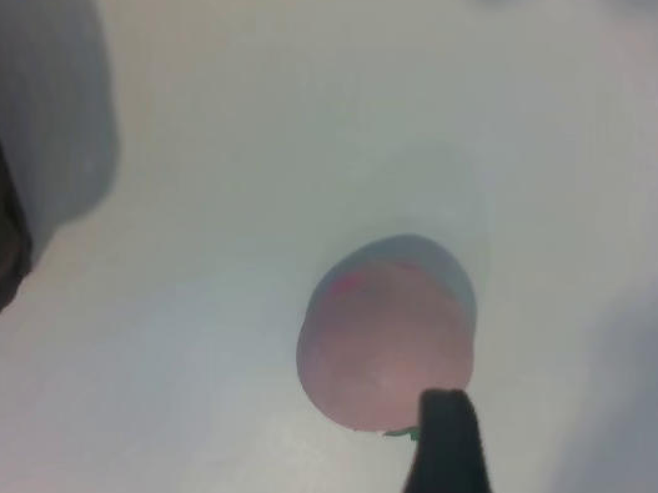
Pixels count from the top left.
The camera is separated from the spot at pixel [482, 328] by 0.264 meters.
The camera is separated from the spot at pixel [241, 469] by 0.275 meters.
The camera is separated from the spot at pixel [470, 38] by 0.255 meters.
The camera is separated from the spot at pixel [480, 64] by 0.256 meters.
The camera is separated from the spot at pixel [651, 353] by 0.260 meters.
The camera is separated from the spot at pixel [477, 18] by 0.255 meters.
